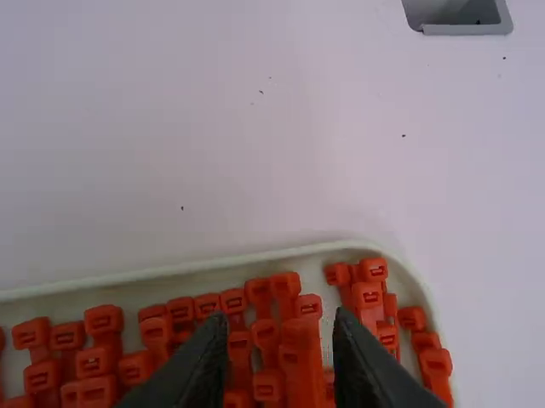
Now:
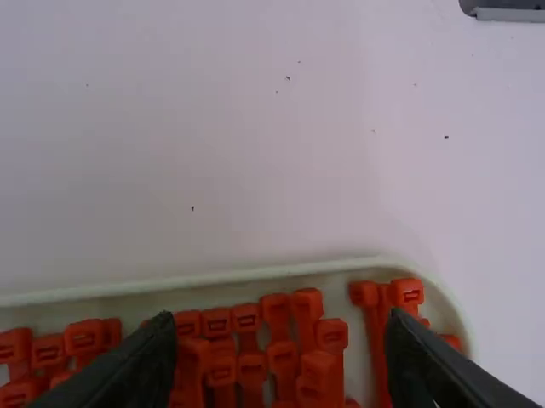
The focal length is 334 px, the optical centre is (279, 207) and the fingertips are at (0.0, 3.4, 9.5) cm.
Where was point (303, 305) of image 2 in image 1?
[282, 286]
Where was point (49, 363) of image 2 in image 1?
[67, 346]
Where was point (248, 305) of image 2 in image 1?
[234, 289]
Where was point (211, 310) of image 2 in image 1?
[202, 296]
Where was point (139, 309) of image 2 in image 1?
[141, 296]
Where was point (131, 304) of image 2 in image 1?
[135, 291]
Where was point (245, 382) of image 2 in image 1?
[233, 356]
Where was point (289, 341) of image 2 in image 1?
[270, 318]
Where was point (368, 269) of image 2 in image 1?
[339, 251]
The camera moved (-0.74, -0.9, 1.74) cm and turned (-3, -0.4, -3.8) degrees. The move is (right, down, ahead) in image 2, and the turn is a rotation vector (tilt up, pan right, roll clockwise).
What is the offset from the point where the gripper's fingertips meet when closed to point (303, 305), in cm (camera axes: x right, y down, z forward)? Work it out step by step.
Same point in image 1: (282, 286)
Lens distortion: small
Corrected for the turn = (282, 286) rotated by (3, 0.4, 3.8) degrees = (280, 268)
Shift in y = 268 − 305 = -37 px
Pixels from centre = 268 − 207 = 61 px
Depth = (focal length × move down − pixels from centre × move ahead) / shift = (334 × (-0.9) − 61 × 1.74) / (-37) = (-300.6 − 106.14) / (-37) = -406.74 / (-37) = 11.0 cm
Right of the camera = (x − centre x) × depth / focal length = (303 − 279) × 11.0 / 334 = 0.8 cm
Down from the camera = (y − centre y) × depth / focal length = (305 − 207) × 11.0 / 334 = 3.2 cm
Offset = (right, down, depth) − fingertips = (0.8, 3.2, 11.0) − (0.0, 3.4, 9.5) = (0.8, -0.2, 1.5) cm
Would closing now pinch that exact spot? maybe
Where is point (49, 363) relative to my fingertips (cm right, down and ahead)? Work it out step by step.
Same point in image 1: (67, 346)
Lens distortion: small
Corrected for the turn = (67, 346) rotated by (3, 0.4, 3.8) degrees = (66, 312)
Shift in y = 312 − 363 = -51 px
Pixels from centre = 312 − 207 = 105 px
Depth = (focal length × move down − pixels from centre × move ahead) / shift = (334 × (-0.9) − 105 × 1.74) / (-51) = (-300.6 − 182.7) / (-51) = -483.3 / (-51) = 9.5 cm
Right of the camera = (x − centre x) × depth / focal length = (49 − 279) × 9.5 / 334 = -6.5 cm
Down from the camera = (y − centre y) × depth / focal length = (363 − 207) × 9.5 / 334 = 4.4 cm
Offset = (right, down, depth) − fingertips = (-6.5, 4.4, 9.5) − (0.0, 3.4, 9.5) = (-6.5, 1.0, 0.0) cm
Would closing now pinch that exact spot? no
